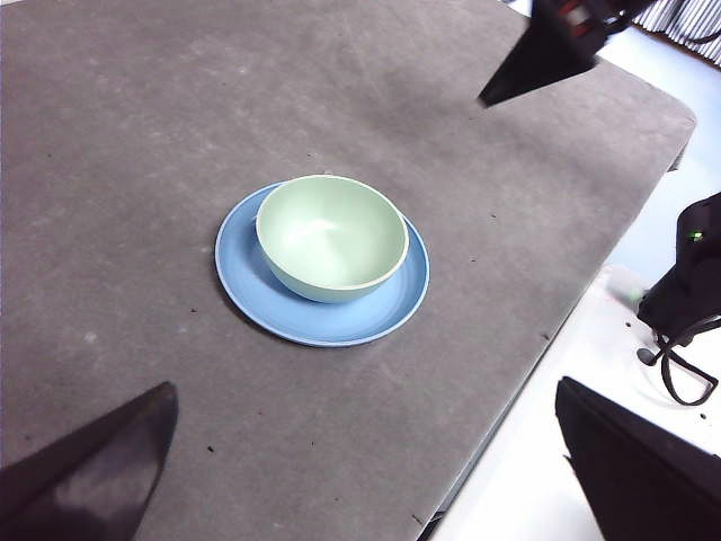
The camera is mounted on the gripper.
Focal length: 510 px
The blue plate located at x=301, y=320 or the green bowl located at x=331, y=233: which one is nearer the fingertips? The blue plate.
